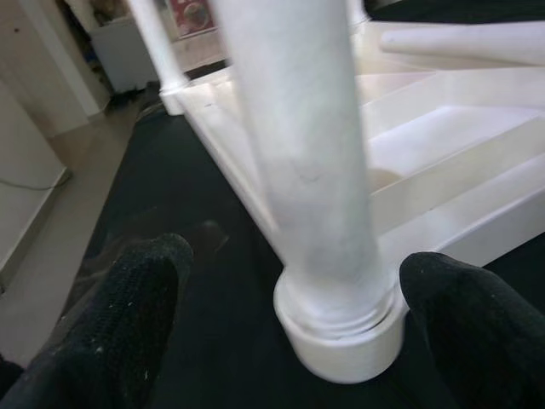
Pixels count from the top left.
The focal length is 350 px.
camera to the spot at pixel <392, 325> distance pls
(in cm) 14.0
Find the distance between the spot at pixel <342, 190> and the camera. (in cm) 10.6
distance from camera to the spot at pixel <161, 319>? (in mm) 78
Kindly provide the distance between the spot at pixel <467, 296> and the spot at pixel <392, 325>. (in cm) 7.1
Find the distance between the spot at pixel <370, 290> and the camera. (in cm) 13.3
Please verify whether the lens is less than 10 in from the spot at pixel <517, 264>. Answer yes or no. Yes.
